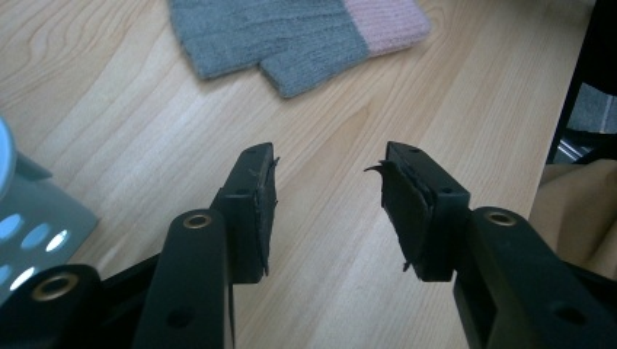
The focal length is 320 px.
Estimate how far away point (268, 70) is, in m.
0.18
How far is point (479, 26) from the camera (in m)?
0.25
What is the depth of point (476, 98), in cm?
22.0
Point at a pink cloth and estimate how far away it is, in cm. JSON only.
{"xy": [393, 23], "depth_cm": 22.3}
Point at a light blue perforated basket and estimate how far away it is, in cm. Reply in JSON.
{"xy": [48, 223], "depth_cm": 10.4}
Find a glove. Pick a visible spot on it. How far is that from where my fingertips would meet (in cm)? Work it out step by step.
Where the fingertips would meet: pixel (322, 160), depth ≈ 10.8 cm
Glove: pixel (307, 38), depth ≈ 19.5 cm
Ahead = object depth − fingertip depth = 19.5 − 10.8 = 8.7 cm
Right of the fingertips ≈ -0.5 cm
Down from the fingertips ≈ -8.0 cm
Straight-line distance = √(ahead² + right² + down²) = √(8.7² + (-0.5)² + (-8.0)²) = 11.8 cm
